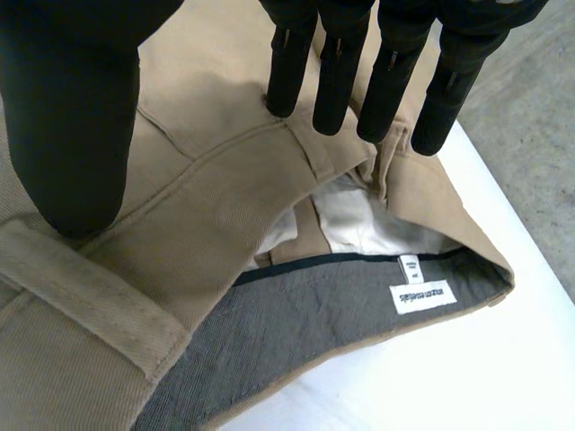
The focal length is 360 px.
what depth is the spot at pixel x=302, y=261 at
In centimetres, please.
17.7cm

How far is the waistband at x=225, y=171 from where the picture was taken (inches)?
6.2in

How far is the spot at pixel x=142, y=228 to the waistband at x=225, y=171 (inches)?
1.7in

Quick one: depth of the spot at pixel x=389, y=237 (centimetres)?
22.1cm

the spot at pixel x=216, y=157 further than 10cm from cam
Yes

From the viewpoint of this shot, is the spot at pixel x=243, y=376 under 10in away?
Yes

